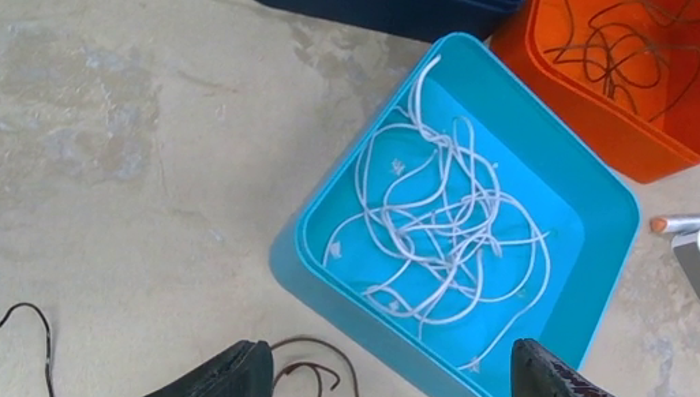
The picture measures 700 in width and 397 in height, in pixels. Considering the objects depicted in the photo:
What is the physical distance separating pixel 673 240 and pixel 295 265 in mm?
342

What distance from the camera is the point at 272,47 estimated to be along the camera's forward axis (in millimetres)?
383

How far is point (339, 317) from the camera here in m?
0.325

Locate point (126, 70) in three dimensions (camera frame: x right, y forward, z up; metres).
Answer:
(-0.121, 0.345, 0.069)

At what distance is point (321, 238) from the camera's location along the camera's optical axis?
0.353m

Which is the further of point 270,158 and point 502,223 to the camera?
point 502,223

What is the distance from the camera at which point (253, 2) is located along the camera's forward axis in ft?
1.268

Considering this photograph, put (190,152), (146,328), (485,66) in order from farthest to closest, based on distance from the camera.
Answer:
(485,66) > (190,152) > (146,328)

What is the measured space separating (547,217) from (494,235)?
0.174ft

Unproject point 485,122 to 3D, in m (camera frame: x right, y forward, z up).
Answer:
(0.098, 0.419, 0.055)

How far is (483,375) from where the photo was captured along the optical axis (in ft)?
1.203

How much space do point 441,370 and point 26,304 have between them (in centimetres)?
19.9

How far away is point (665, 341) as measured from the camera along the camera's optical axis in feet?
1.429

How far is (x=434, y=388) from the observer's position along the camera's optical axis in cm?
33.4

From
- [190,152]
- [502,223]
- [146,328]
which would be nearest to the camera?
[146,328]

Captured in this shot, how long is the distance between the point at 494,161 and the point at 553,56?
11.9 cm

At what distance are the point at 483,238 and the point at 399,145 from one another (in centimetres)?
8.4

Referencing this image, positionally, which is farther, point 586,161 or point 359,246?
point 586,161

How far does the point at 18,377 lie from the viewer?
284 mm

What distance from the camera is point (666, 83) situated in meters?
0.513

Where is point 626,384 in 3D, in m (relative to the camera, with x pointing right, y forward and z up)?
(0.209, 0.410, -0.139)

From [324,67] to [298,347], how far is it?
17.9 cm

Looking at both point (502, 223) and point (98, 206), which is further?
point (502, 223)
